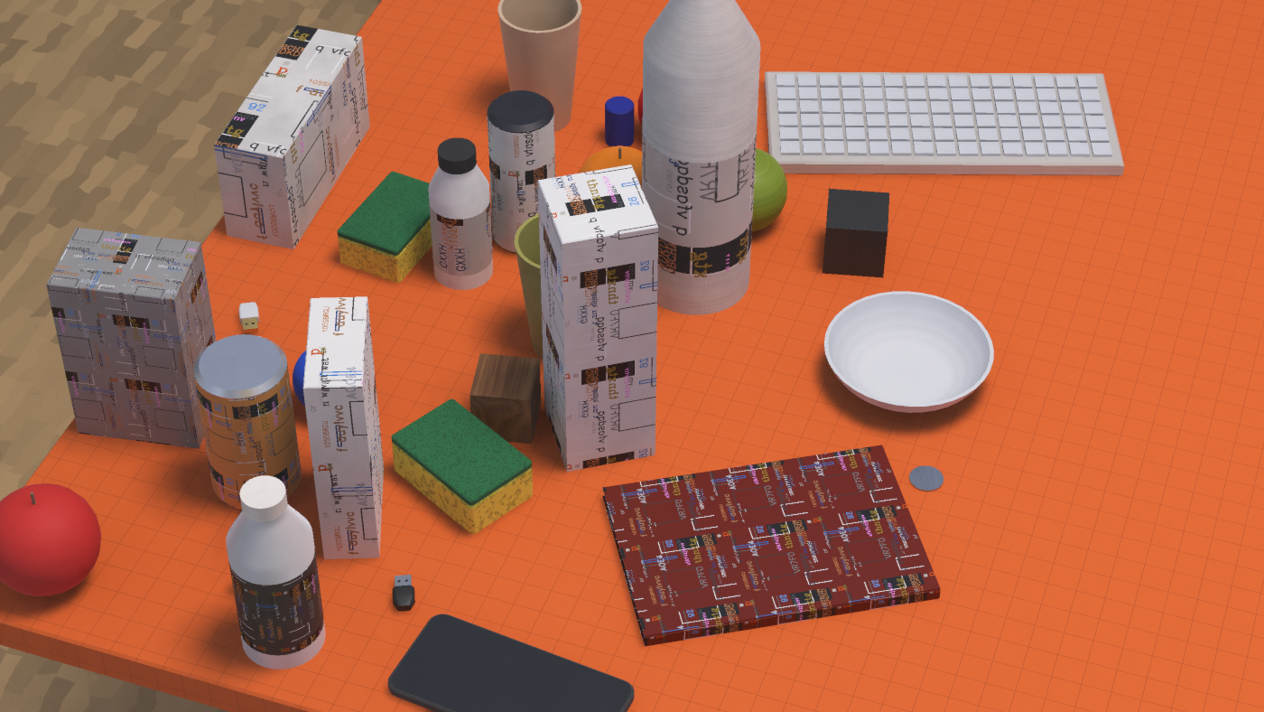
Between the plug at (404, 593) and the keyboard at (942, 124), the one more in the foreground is the plug.
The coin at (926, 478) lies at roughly 1.82 m from the camera.
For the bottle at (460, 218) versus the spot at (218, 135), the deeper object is the spot at (218, 135).
